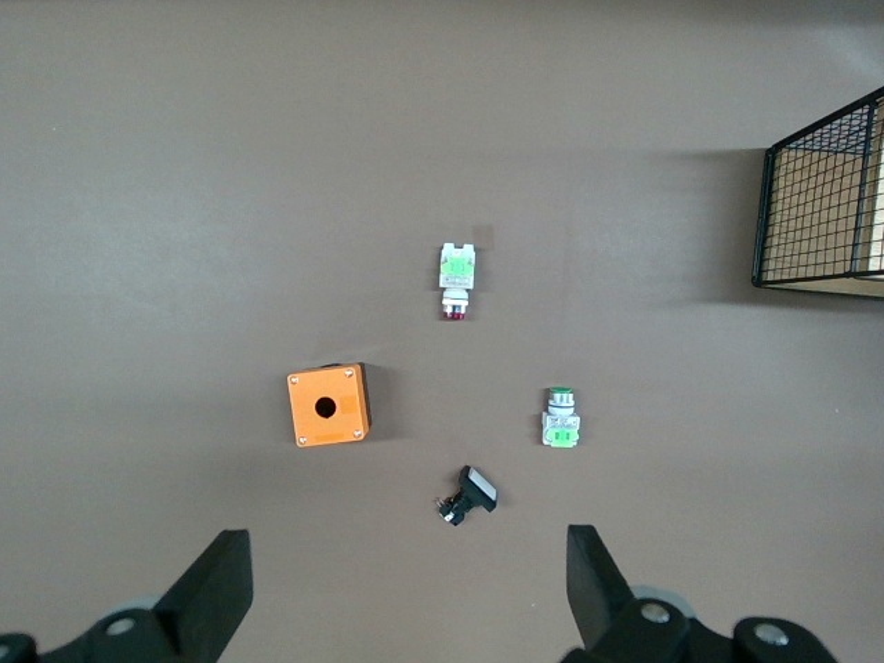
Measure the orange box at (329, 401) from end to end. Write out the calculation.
Real size ≈ 8.1 cm
Opposite edges: (325, 366), (334, 442)
Size in the image = √((334 - 325)² + (442 - 366)²) = 77 px
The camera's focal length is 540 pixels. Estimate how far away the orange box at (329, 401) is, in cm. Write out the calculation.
Distance from the camera = focal length · real size / size in the image = 540 · 8.1 / 77 = 56.8 cm
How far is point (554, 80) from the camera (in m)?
0.60
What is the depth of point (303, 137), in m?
0.60
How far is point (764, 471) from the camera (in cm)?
61.7
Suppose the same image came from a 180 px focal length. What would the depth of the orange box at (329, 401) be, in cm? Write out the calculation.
Distance from the camera = focal length · real size / size in the image = 180 · 8.1 / 77 = 18.9 cm
